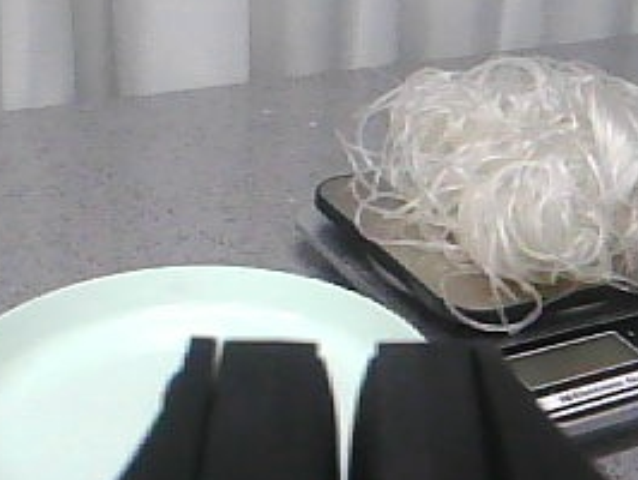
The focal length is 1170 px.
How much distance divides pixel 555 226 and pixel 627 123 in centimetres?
5.2

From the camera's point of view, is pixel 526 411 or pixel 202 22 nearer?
pixel 526 411

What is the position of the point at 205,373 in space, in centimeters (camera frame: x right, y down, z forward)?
(-1.0, 1.2, 10.9)

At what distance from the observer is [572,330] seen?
0.464 metres

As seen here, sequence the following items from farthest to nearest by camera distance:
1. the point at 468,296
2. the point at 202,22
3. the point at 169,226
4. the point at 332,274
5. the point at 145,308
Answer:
the point at 202,22, the point at 169,226, the point at 332,274, the point at 145,308, the point at 468,296

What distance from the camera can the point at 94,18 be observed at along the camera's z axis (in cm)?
78.9

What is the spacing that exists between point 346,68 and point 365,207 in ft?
1.158

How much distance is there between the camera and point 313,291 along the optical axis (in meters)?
0.490

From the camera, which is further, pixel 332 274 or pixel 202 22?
pixel 202 22

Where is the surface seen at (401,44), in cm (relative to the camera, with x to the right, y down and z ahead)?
(6.3, -14.9, 88.9)

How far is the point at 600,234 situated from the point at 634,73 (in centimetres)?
45.5

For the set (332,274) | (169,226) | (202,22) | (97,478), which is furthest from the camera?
(202,22)

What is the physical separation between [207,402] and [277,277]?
1.297ft

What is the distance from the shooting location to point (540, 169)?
0.449 meters

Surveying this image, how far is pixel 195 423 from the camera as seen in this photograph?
9.9cm

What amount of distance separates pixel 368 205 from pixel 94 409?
158 mm

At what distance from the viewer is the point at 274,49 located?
0.847 m

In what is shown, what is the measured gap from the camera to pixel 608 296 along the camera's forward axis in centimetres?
47.9

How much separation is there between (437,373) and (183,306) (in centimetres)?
39.5

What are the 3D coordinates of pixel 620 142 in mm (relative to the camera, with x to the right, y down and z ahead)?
(115, -37, 446)

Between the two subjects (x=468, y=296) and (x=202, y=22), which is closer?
(x=468, y=296)

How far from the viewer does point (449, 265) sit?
0.481 metres

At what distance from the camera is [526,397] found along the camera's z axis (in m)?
0.103
